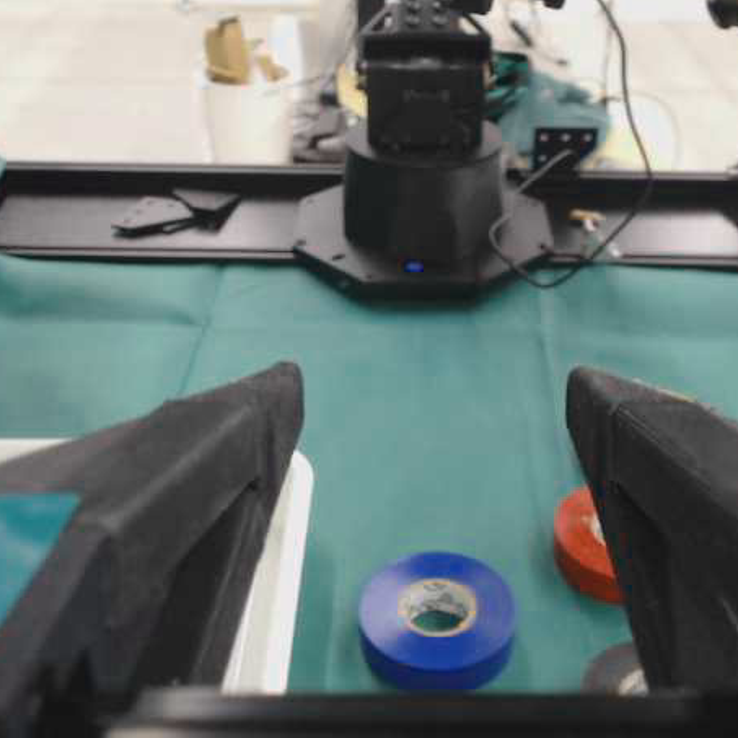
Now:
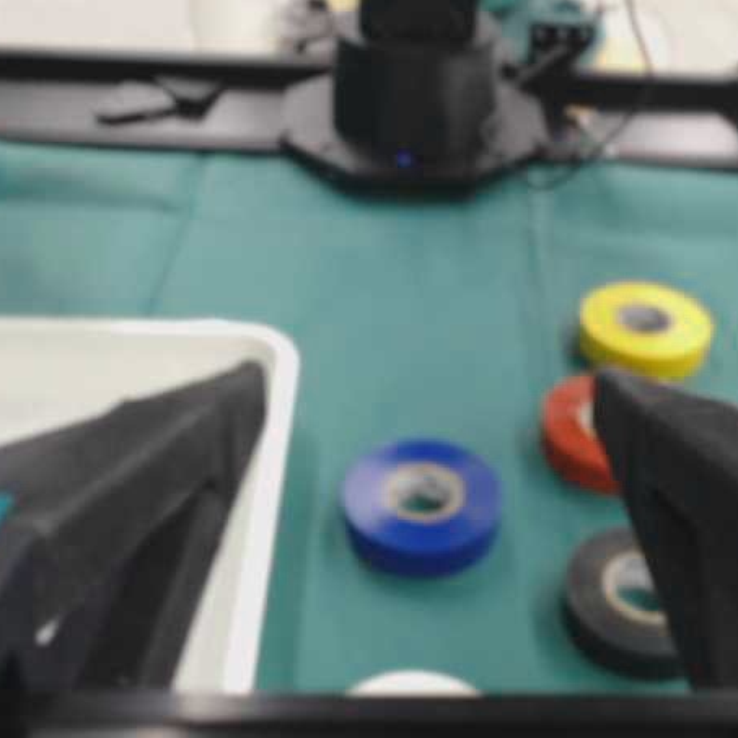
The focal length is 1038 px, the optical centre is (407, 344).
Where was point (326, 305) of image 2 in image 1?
[340, 415]
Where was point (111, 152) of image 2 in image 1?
[130, 265]
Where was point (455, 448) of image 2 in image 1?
[468, 560]
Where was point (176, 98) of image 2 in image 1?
[194, 209]
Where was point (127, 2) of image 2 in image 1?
[145, 101]
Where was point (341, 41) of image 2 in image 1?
[351, 152]
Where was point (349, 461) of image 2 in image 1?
[364, 575]
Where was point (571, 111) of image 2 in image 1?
[574, 215]
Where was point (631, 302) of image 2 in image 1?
hidden
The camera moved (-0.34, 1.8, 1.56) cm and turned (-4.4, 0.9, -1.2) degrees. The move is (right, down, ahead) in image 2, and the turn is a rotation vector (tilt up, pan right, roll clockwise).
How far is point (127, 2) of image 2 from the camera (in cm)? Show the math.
Same point in image 1: (145, 101)
Lens distortion: small
Corrected for the turn = (145, 101) rotated by (4.4, -0.9, 1.2) degrees = (128, 8)
Parallax in y = 8 - 2 = 6 px, too small to triangulate
Depth ≈ 324.6 cm
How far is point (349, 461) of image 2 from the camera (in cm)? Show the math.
Same point in image 1: (364, 575)
Lens distortion: small
Corrected for the turn = (364, 575) rotated by (4.4, -0.9, 1.2) degrees = (344, 492)
Parallax in y = 492 - 461 = 31 px
Pixels from centre = 492 - 344 = 148 px
Depth = (focal length × move down - pixels from centre × move ahead) / parallax = (1038 × 1.8 - 148 × 1.56) / 31 = (1868.4 - 230.88) / 31 = 1637.52 / 31 = 52.8 cm
